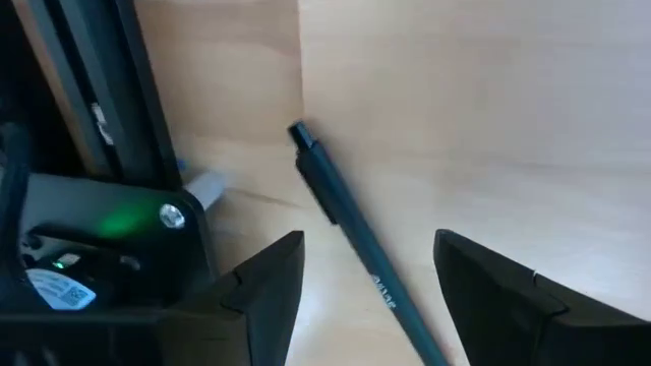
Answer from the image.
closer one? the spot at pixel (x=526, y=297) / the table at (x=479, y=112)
the spot at pixel (x=526, y=297)
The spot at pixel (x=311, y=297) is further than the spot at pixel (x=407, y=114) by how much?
56 mm
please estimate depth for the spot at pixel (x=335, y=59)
100 mm
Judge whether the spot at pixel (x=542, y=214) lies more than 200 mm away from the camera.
no
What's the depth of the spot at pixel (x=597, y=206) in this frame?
101 mm
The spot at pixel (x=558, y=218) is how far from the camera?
106 mm
